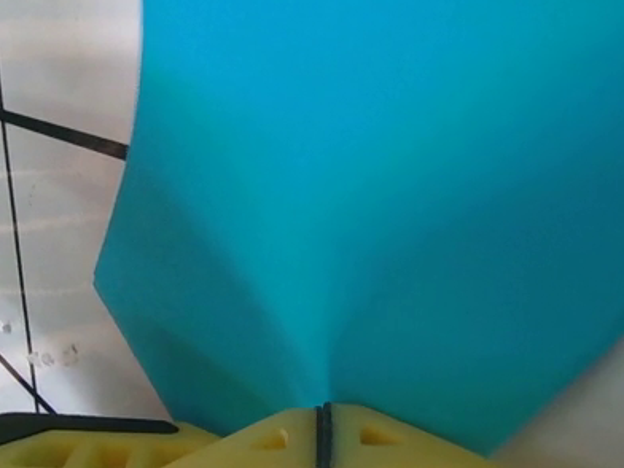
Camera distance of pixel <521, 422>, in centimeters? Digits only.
8.0
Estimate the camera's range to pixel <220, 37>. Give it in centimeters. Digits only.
10.1
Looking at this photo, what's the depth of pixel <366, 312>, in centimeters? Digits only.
9.1
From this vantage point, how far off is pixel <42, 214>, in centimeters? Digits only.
18.8
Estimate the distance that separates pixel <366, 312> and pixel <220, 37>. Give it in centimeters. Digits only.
5.0
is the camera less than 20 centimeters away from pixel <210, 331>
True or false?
True
